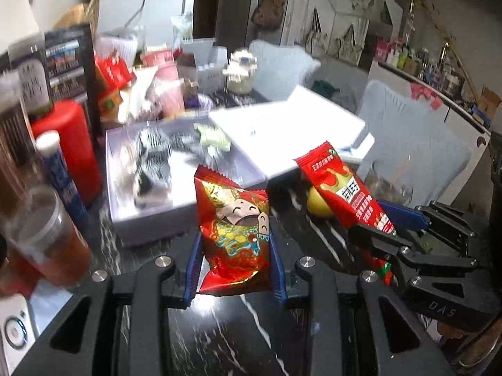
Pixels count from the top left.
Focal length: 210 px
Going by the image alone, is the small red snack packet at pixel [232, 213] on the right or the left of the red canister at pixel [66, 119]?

Right.

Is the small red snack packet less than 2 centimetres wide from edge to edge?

No.

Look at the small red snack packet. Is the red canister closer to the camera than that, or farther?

Farther.

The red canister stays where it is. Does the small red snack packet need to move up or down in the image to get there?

Up.

